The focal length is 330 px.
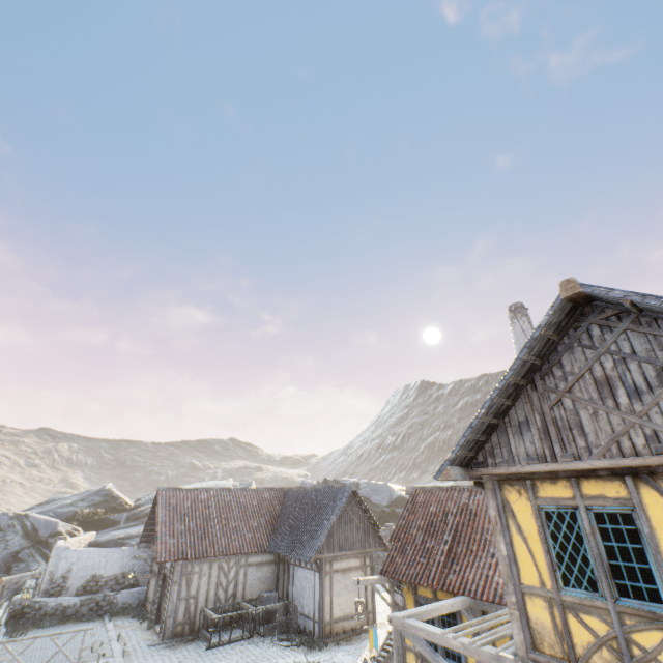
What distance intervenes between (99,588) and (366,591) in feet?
48.0

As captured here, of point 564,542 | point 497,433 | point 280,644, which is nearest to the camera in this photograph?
point 564,542

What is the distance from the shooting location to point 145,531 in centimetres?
1902

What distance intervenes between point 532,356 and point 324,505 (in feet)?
47.5

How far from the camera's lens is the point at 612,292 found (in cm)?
530

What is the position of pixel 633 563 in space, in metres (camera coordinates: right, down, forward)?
(4.58, 3.51, 5.02)

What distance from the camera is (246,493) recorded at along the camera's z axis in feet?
67.6

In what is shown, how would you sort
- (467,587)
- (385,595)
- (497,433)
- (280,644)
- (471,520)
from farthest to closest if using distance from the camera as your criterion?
(385,595)
(280,644)
(471,520)
(467,587)
(497,433)

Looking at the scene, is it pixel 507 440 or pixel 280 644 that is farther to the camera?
pixel 280 644

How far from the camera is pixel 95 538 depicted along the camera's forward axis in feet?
90.3

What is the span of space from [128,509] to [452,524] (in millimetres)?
35593

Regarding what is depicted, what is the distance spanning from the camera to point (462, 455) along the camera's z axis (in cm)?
704

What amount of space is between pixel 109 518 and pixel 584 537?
124 ft

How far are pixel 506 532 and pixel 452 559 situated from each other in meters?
5.50

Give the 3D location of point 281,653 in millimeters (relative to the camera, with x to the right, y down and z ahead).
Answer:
(-1979, 12667, 13055)

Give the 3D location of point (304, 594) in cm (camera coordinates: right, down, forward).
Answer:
(-129, 1232, 1555)

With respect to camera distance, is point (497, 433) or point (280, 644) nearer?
point (497, 433)

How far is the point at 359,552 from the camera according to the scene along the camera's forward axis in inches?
639

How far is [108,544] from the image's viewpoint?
25.9m

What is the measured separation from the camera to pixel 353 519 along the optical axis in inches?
659

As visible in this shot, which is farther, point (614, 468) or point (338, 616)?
point (338, 616)

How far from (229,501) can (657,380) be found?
2034 cm

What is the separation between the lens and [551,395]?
20.6 ft
